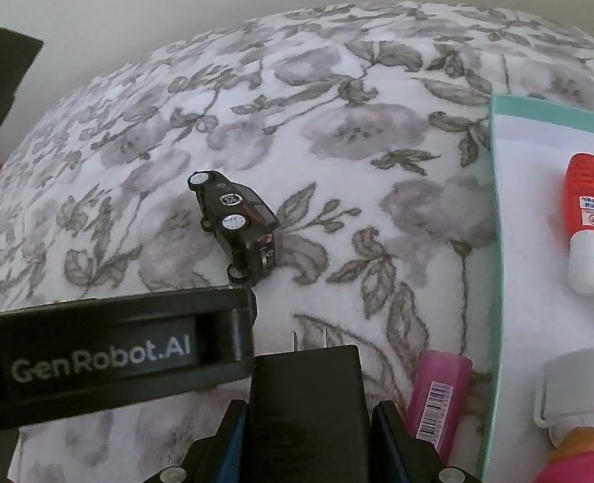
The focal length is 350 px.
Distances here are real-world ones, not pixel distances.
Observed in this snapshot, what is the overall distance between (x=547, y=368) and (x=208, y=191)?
164mm

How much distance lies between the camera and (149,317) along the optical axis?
60 mm

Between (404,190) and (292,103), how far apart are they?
122 millimetres

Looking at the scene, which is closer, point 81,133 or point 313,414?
point 313,414

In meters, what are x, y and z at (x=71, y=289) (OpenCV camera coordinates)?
(-0.163, 0.026, 0.217)

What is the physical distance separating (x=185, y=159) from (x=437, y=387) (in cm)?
22.7

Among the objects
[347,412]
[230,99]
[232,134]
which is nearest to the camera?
[347,412]

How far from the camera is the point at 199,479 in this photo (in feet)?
0.219

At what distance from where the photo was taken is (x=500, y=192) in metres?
0.153

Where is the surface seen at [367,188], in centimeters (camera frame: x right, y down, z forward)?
(3.7, -2.8, 18.2)

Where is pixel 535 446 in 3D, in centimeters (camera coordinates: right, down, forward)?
(8.6, 6.8, 8.8)

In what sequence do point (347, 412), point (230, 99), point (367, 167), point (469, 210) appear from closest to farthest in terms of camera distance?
point (347, 412) < point (469, 210) < point (367, 167) < point (230, 99)

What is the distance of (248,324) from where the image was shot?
73 millimetres

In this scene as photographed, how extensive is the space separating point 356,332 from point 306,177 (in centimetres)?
9.7

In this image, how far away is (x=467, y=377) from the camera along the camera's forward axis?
0.357ft

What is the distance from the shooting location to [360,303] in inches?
5.75

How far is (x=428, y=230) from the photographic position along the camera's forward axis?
0.157m

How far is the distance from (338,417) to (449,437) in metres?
0.042

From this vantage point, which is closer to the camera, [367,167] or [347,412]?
[347,412]

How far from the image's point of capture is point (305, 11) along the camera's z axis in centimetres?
39.2

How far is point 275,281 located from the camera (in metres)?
0.165

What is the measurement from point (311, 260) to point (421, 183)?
0.070 metres

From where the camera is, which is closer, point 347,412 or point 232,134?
point 347,412
